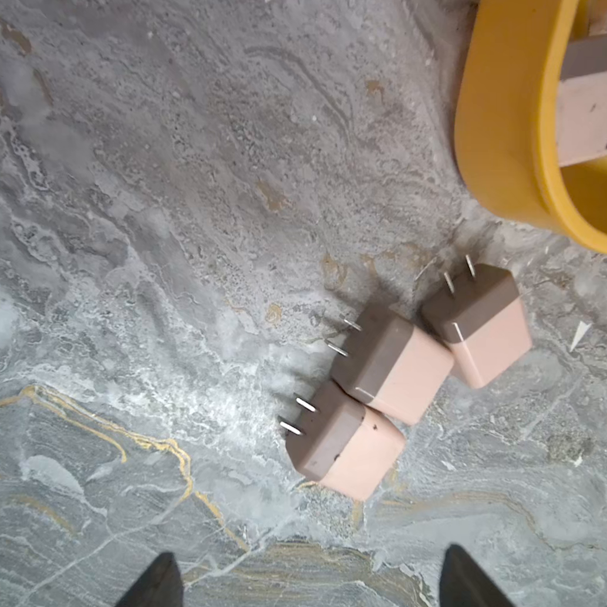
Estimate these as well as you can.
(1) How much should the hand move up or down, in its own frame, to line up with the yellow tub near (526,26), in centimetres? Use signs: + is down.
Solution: -12
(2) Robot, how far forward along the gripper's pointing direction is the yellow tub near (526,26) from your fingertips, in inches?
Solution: 4
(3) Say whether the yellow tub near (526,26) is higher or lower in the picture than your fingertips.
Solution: higher
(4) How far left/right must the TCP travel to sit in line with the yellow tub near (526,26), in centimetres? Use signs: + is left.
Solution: -7
